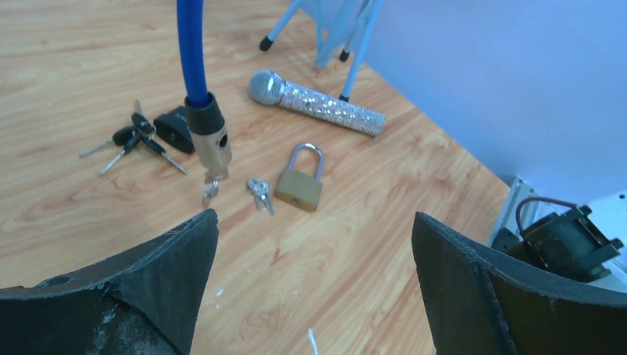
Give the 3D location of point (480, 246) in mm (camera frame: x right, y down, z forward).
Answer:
(53, 22, 105)

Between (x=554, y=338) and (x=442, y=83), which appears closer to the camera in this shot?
(x=554, y=338)

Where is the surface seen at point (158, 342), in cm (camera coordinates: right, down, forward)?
(-4.4, 4.7, 9.4)

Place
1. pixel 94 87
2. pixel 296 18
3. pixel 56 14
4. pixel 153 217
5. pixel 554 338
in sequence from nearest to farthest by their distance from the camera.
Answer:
pixel 554 338, pixel 153 217, pixel 94 87, pixel 56 14, pixel 296 18

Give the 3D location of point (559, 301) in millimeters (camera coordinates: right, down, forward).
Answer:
(45, 23, 60)

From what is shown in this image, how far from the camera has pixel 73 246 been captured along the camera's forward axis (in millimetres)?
299

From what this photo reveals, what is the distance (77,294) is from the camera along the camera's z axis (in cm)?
6.3

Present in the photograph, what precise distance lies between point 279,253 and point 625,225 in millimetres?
397

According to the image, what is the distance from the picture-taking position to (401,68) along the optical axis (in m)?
0.78

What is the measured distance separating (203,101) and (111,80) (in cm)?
30.9

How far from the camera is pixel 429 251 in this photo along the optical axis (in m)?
0.13

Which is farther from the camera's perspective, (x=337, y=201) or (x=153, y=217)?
(x=337, y=201)

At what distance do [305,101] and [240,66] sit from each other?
0.14 m

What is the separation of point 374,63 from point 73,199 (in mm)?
688

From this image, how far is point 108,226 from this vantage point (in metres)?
0.32

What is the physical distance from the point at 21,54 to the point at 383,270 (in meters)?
0.51

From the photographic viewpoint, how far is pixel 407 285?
1.384ft

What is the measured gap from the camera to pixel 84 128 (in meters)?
0.38

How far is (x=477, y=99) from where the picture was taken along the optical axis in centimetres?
71.2

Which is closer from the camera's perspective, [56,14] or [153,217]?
[153,217]

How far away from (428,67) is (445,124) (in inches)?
5.31

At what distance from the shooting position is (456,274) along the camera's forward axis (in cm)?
10.3

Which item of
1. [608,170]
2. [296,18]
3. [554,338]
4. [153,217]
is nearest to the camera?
[554,338]
